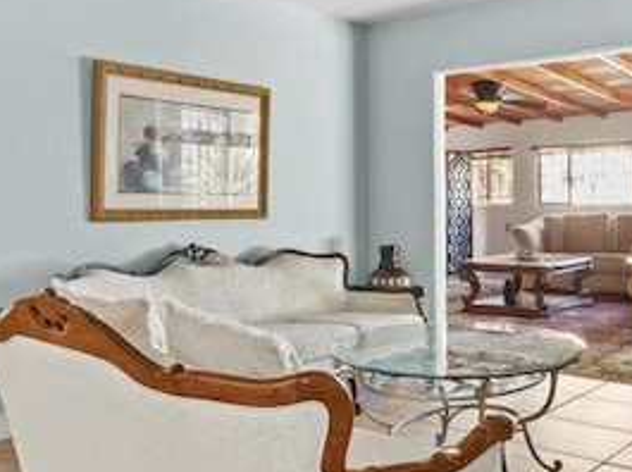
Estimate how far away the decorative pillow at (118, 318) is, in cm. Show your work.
Endpoints: (54, 282), (173, 362)
True size ≈ 39.7 cm
Apparent size = √((173 − 54)² + (362 − 282)²) = 143 px
Focal length ≈ 760 px
Depth = focal length × true size ÷ apparent size = 760 × 39.7 ÷ 143 = 211.0 cm
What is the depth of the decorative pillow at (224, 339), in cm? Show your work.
Endpoints: (163, 325), (301, 369)
True size ≈ 39.3 cm
Apparent size = √((301 − 163)² + (369 − 325)²) = 145 px
Depth = focal length × true size ÷ apparent size = 760 × 39.3 ÷ 145 = 206.0 cm
